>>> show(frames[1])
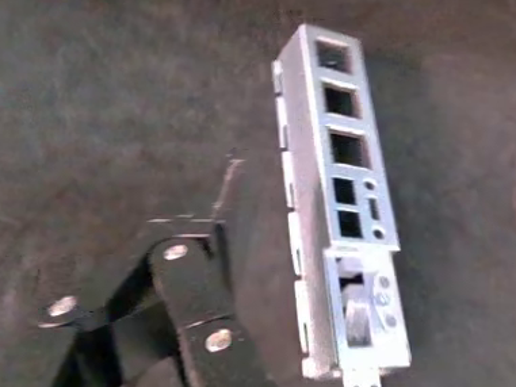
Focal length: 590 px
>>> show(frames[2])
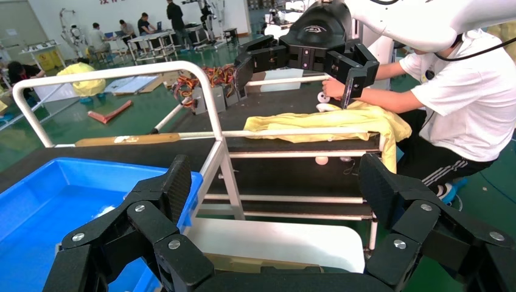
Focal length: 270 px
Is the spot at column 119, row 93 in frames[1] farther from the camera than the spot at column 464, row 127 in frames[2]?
No

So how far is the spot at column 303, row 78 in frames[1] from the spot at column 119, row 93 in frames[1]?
64 millimeters

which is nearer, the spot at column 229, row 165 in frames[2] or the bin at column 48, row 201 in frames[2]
The bin at column 48, row 201 in frames[2]

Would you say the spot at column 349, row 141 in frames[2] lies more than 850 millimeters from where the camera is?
Yes

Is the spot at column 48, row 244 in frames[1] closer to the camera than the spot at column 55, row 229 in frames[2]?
Yes

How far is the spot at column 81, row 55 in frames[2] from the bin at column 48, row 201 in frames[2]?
7962 millimeters

